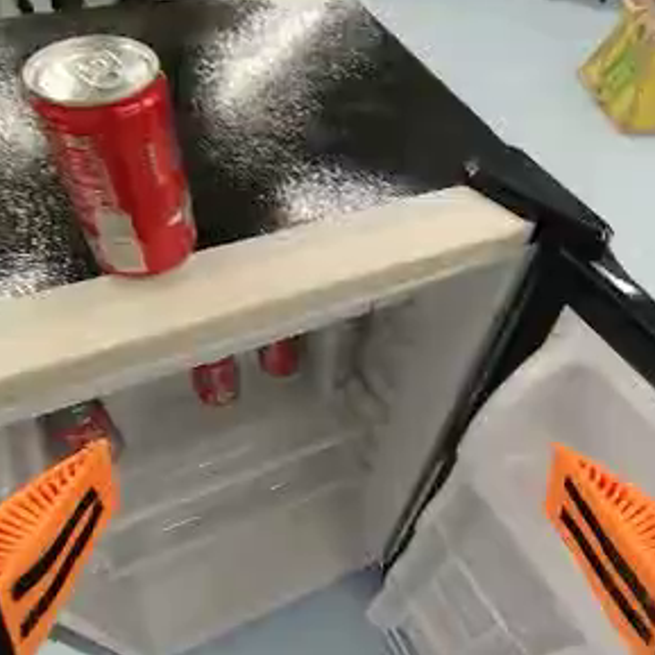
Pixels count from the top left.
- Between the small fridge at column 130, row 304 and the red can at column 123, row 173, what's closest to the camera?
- the red can
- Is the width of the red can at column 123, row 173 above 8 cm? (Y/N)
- N
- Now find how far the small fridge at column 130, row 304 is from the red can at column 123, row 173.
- 7 cm
